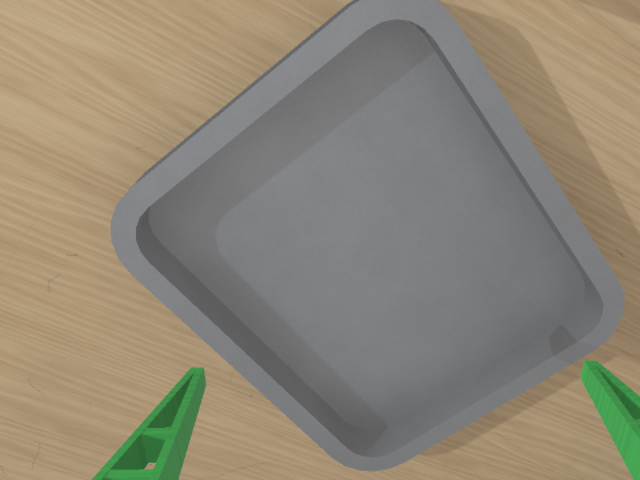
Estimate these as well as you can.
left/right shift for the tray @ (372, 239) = 1 mm to the left
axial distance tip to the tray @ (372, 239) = 78 mm
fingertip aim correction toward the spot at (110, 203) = 91 mm to the left / 10 mm up
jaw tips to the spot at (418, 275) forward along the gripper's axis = 78 mm
